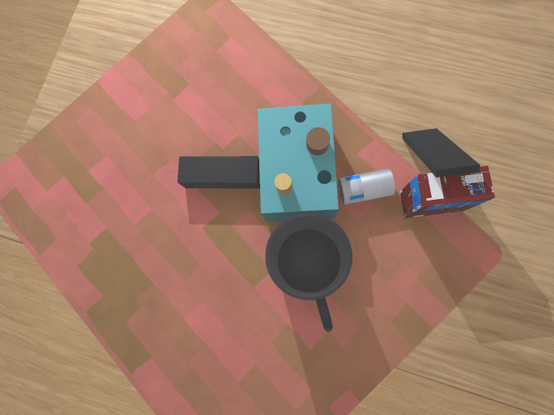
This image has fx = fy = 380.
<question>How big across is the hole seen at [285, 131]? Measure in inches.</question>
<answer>0.5</answer>
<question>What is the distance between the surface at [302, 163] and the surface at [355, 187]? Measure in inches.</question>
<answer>2.8</answer>
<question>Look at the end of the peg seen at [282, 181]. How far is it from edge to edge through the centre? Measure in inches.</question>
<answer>0.7</answer>
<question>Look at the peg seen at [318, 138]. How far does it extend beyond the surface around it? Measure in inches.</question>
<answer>0.7</answer>
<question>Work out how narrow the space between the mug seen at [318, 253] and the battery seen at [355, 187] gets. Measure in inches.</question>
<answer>1.5</answer>
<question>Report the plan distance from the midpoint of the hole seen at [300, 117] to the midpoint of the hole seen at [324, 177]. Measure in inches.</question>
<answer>3.0</answer>
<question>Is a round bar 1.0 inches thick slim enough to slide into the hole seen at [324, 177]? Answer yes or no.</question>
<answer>No</answer>
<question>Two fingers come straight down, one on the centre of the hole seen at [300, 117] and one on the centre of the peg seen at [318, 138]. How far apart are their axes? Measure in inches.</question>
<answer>1.5</answer>
